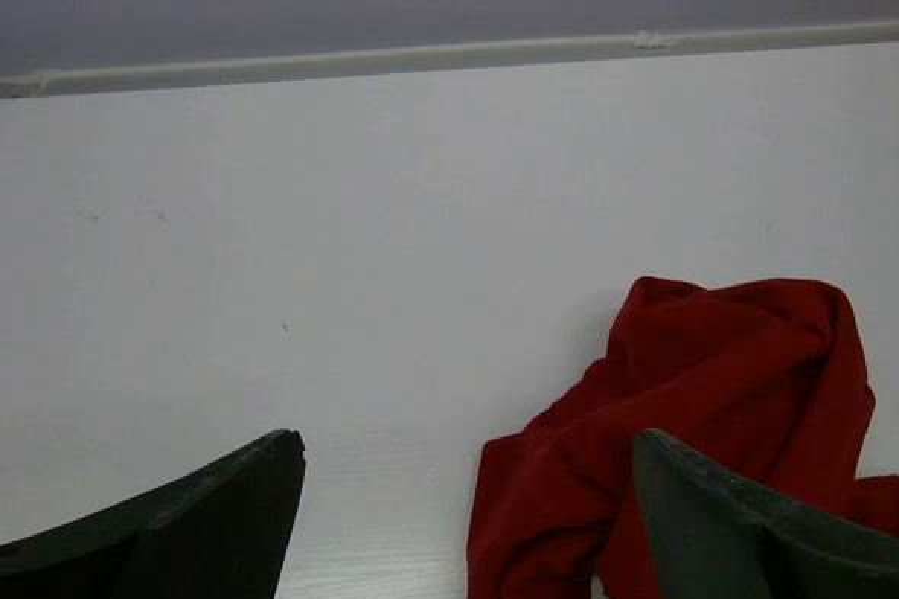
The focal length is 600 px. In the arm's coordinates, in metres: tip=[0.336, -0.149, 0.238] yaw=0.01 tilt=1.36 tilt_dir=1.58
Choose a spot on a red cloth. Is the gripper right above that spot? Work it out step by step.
Red cloth: pixel (750, 372)
Going straight down, the gripper lands at: (476, 570)
Gap right in the image ≈ 0.133 m
Gap up in the image ≈ 0.079 m
Image right, in the arm's axes = (cos(yaw), sin(yaw)) = (cos(0.01), sin(0.01)) = (1.000, 0.010)
Image up, in the arm's axes = (-sin(yaw), cos(yaw)) = (-0.010, 1.000)
Move = gap right × image right + gap up × image up = 0.133 × (1.000, 0.010) + 0.079 × (-0.010, 1.000) = (0.132, 0.080) m
Goal = tip + move = (0.336, -0.149) + (0.132, 0.080) = (0.468, -0.069) m
Length of the move = √(0.132² + 0.080²) = 0.154 m
Lined up (within 0.02 m)? 0.154 ≥ 0.02, so no
